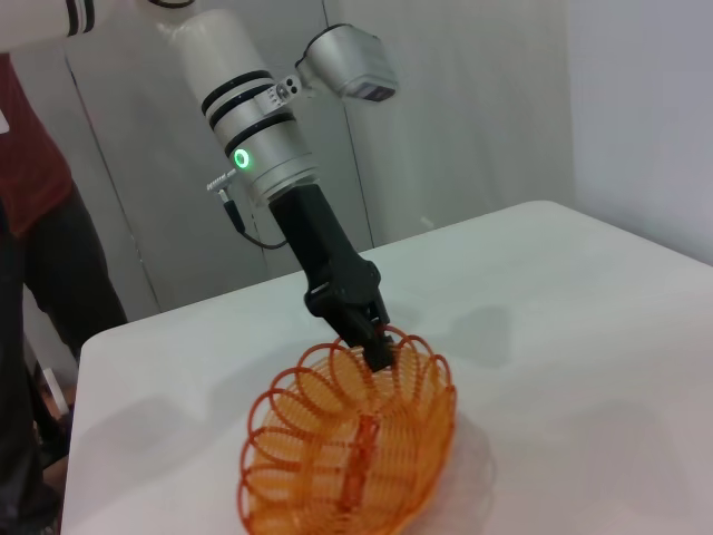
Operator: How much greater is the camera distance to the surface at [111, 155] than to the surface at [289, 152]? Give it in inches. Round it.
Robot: Estimated 57 inches.
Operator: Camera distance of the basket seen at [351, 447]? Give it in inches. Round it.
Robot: It's roughly 19 inches from the lens.
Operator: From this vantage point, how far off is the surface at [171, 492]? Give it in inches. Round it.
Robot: Depth: 20 inches.
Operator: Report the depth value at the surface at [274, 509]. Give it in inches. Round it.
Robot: 17 inches or so.
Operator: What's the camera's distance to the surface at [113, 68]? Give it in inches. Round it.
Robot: Maybe 70 inches.
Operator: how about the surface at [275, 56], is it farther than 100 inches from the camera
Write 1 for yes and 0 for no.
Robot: 0
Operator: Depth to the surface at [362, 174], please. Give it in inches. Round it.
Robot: Roughly 80 inches from the viewpoint.
